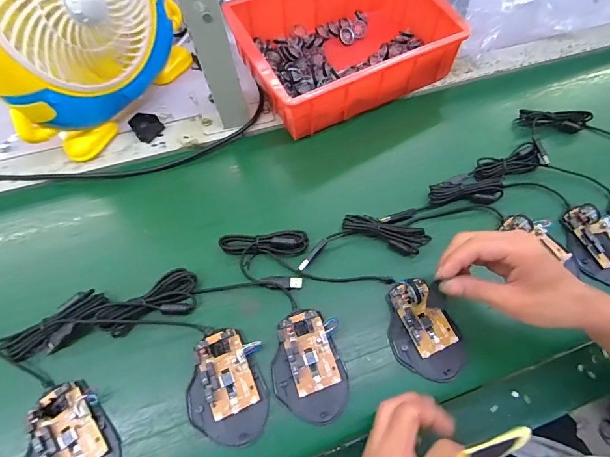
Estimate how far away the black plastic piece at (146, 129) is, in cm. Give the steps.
Endpoints: (136, 113), (155, 138)
Real size ~ 4.3 cm
Apparent size = sqrt((155 - 136)**2 + (138 - 113)**2) = 31 px
Focal length ~ 370 px
Distance from the camera = focal length * real size / apparent size = 370 * 4.3 / 31 = 51.3 cm
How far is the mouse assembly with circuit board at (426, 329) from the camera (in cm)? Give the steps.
Endpoints: (401, 281), (444, 382)
Real size ~ 11.6 cm
Apparent size = sqrt((444 - 401)**2 + (382 - 281)**2) = 110 px
Distance from the camera = focal length * real size / apparent size = 370 * 11.6 / 110 = 39.0 cm
